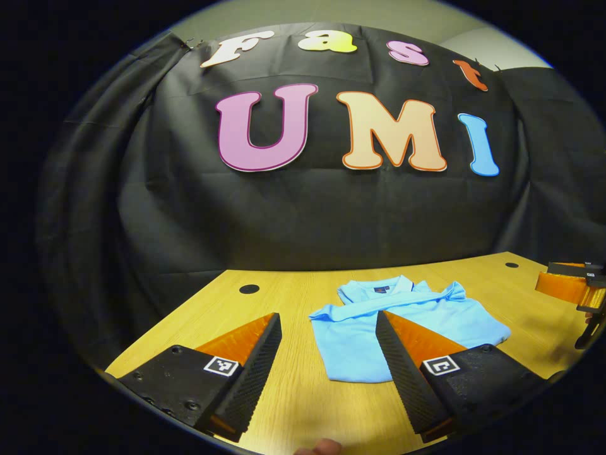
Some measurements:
- Could you check if the point at [303, 114] is closer to the camera than 20 cm? Answer in JSON.
- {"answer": false}
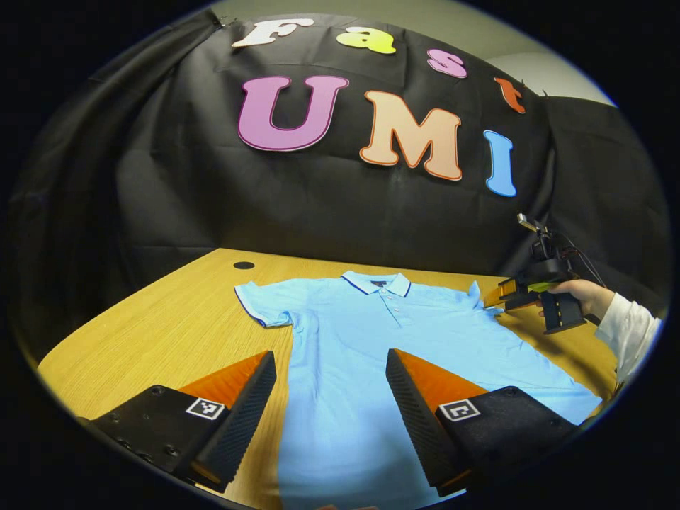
- Could you check if the point at [392, 139] is closer to the camera than 100 cm? Answer in JSON.
- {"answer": true}
